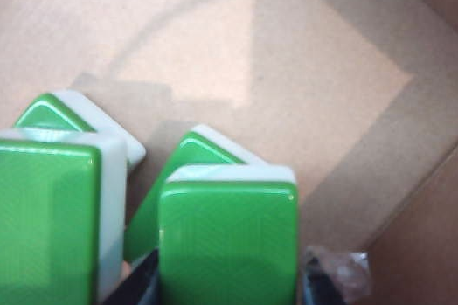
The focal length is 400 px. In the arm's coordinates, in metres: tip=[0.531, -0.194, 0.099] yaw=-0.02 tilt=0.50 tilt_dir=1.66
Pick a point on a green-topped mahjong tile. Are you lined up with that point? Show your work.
Green-topped mahjong tile: at (230, 239)
Going straight down, the gripper lands at: (232, 266)
Offset right in the image ≈ 0.001 m
Offset up in the image ≈ 0.009 m
Image right, in the arm's axes = (cos(yaw), sin(yaw)) = (cos(-0.02), sin(-0.02)) = (1.000, -0.020)
Image up, in the arm's axes = (-sin(yaw), cos(yaw)) = (0.020, 1.000)
Move = offset right × image right + offset up × image up = 0.001 × (1.000, -0.020) + 0.009 × (0.020, 1.000) = (0.001, 0.009) m
Target = tip + move = (0.531, -0.194) + (0.001, 0.009) = (0.532, -0.185) m
Length of the move = √(0.001² + 0.009²) = 0.009 m
Lined up (within 0.02 m)? 0.009 < 0.02, so yes
